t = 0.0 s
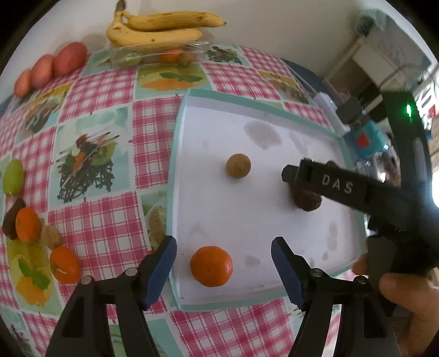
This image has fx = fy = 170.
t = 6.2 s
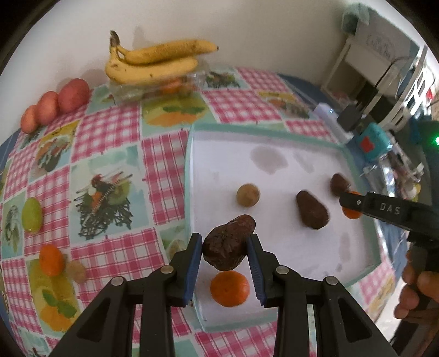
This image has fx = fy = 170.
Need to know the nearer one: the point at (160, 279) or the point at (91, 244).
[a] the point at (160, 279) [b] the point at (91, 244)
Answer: a
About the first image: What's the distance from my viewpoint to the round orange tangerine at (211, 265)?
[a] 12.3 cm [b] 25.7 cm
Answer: a
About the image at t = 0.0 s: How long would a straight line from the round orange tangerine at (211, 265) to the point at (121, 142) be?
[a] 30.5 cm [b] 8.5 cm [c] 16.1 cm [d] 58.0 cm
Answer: c
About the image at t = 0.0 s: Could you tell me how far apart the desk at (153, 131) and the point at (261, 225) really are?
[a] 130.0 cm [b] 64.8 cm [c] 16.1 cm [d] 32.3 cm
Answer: c
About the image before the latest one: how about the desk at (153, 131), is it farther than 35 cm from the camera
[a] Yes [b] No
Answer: b
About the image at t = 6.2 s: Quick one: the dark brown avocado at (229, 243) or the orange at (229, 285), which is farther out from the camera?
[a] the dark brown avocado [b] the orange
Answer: b
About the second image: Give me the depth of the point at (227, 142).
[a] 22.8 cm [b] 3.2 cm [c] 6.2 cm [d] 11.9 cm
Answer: a
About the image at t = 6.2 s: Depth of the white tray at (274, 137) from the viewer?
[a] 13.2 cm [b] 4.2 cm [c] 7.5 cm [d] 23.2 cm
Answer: d
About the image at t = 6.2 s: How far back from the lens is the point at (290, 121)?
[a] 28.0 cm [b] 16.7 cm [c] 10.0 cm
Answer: a
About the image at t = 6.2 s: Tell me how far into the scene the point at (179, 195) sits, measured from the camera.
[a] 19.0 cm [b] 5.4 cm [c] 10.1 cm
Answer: a
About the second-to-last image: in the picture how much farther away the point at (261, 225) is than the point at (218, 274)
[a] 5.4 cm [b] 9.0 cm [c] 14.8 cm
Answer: a
